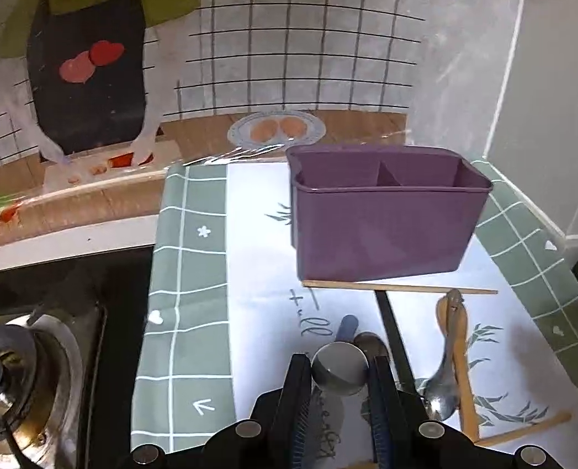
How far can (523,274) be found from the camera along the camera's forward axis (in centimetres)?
31.9

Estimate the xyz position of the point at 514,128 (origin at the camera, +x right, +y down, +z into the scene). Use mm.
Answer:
(303, -158, 378)

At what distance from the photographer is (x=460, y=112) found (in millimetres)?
407

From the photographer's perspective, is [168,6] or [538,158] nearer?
[168,6]

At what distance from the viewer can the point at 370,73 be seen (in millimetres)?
367

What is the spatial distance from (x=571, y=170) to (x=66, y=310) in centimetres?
54.6

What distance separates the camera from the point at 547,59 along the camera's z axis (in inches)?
11.33

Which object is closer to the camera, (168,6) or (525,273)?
(168,6)

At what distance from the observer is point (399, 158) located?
329 mm

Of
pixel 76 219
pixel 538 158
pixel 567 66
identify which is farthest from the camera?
pixel 76 219

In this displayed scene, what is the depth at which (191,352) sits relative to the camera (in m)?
0.254

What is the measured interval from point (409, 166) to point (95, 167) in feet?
1.246

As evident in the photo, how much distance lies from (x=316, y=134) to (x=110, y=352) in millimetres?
331

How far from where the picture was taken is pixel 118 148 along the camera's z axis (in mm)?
377

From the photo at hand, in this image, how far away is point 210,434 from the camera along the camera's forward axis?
0.204 metres

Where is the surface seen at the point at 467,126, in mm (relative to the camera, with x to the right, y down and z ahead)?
(248, -163, 420)

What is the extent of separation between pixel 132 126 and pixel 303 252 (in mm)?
262

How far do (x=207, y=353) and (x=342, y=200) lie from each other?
16.2 cm

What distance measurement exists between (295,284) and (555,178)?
1.101ft

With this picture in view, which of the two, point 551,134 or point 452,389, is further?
point 551,134

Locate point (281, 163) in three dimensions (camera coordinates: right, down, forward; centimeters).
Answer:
(-1.1, -8.6, 40.8)

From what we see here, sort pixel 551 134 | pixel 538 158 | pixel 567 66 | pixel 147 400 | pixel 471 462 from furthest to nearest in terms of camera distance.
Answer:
pixel 538 158 → pixel 551 134 → pixel 567 66 → pixel 147 400 → pixel 471 462

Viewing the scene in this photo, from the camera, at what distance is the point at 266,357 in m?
0.257
